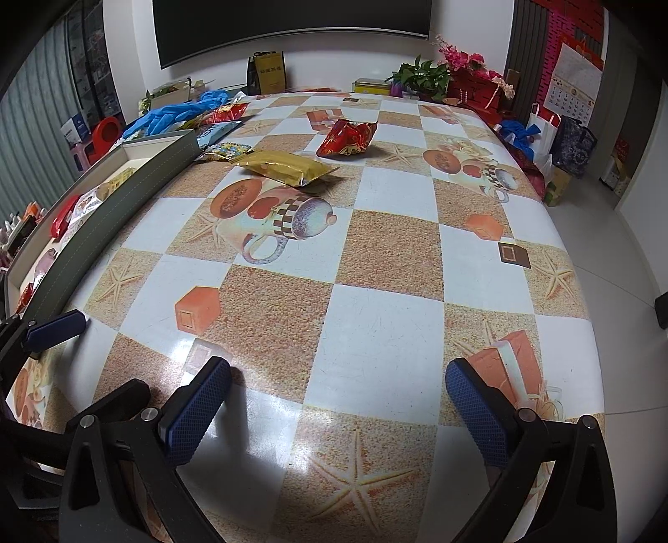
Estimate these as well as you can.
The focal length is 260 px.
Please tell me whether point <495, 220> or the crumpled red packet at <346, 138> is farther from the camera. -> Looks like the crumpled red packet at <346, 138>.
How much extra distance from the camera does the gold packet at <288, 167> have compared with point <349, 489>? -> 3.9 inches more distance.
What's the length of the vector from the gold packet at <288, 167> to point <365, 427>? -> The distance is about 7.0 inches.
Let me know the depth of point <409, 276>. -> Maybe 5.5 inches.
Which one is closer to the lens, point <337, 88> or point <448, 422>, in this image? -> It's point <448, 422>.
